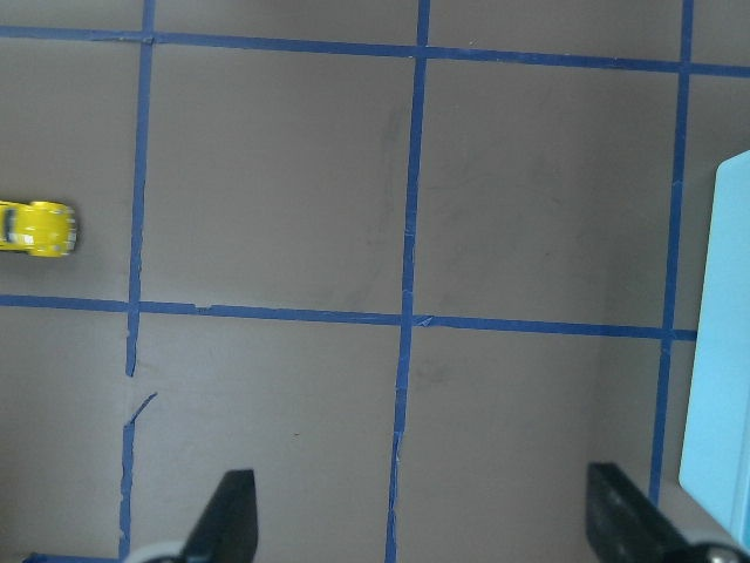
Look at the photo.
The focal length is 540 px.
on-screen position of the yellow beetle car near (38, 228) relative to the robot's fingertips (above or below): above
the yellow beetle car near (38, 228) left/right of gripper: left
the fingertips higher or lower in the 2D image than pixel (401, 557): higher
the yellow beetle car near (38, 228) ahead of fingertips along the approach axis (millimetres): 307
